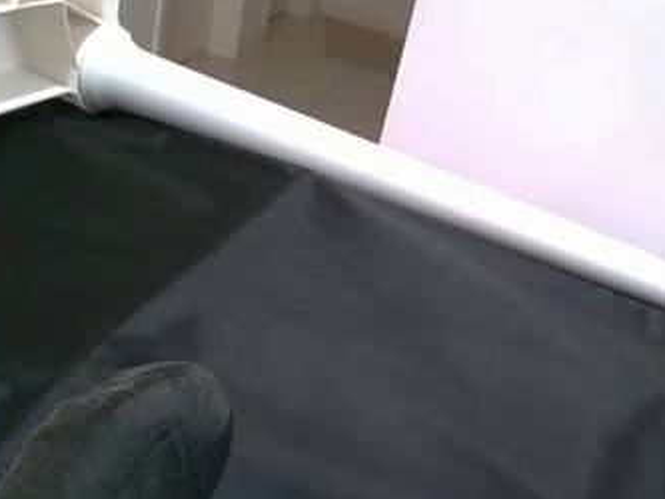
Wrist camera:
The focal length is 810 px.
- Distance from camera: which is greater, the surface at (430, 262) or the surface at (202, 278)? Answer in a sentence.
- Of the surface at (430, 262) and the surface at (202, 278), the more remote from the camera is the surface at (430, 262).
- Answer this for the image: the surface at (570, 180) closer to the camera than the surface at (290, 292)?
- No.
- In this picture, how far from the camera is the surface at (518, 112)? Report lengths in cm. No need to be exact. Answer in a sentence.
- The depth of the surface at (518, 112) is 54 cm.
- Not the pixel distance, the real one: how far is the surface at (290, 292) from the surface at (430, 262)? Report lengths in cm. No need to be exact. Answer in a sentence.
- In the real scene, the surface at (290, 292) and the surface at (430, 262) are separated by 11 cm, point to point.
- How much distance separates the camera from the surface at (564, 240)? Report lengths in cm. No need to be exact. Answer in a sentence.
- In camera coordinates, the surface at (564, 240) has a depth of 50 cm.
